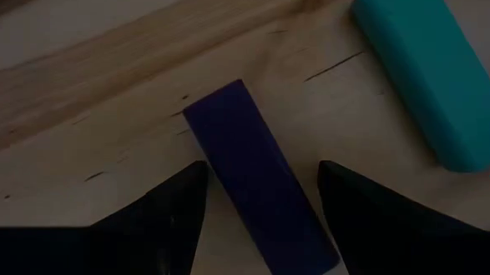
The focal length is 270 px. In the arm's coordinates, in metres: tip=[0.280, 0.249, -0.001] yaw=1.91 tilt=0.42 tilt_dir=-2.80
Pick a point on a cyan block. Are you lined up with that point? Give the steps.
Cyan block: pixel (429, 67)
Where the gripper would land: (263, 174)
Error right in the image ≈ 0.056 m
Error up in the image ≈ 0.039 m
Image right, in the arm's axes = (cos(yaw), sin(yaw)) = (cos(1.91), sin(1.91)) = (-0.333, 0.943)
Image up, in the arm's axes = (-sin(yaw), cos(yaw)) = (-0.943, -0.333)
Move = error right × image right + error up × image up = 0.056 × (-0.333, 0.943) + 0.039 × (-0.943, -0.333) = (-0.055, 0.040) m
Target = tip + move = (0.280, 0.249) + (-0.055, 0.040) = (0.225, 0.289) m
Length of the move = √((-0.055)² + 0.040²) = 0.068 m
Lined up (within 0.02 m)? 0.068 ≥ 0.02, so no
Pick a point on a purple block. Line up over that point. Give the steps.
Purple block: pixel (237, 125)
Where the gripper would land: (263, 174)
Error right in the image ≈ -0.010 m
Error up in the image ≈ 0.019 m
Image right, in the arm's axes = (cos(yaw), sin(yaw)) = (cos(1.91), sin(1.91)) = (-0.333, 0.943)
Image up, in the arm's axes = (-sin(yaw), cos(yaw)) = (-0.943, -0.333)
Move = error right × image right + error up × image up = -0.010 × (-0.333, 0.943) + 0.019 × (-0.943, -0.333) = (-0.015, -0.016) m
Target = tip + move = (0.280, 0.249) + (-0.015, -0.016) = (0.265, 0.233) m
Length of the move = √((-0.015)² + (-0.016)²) = 0.022 m
Lined up before the move (within 0.02 m)? 0.022 ≥ 0.02, so no
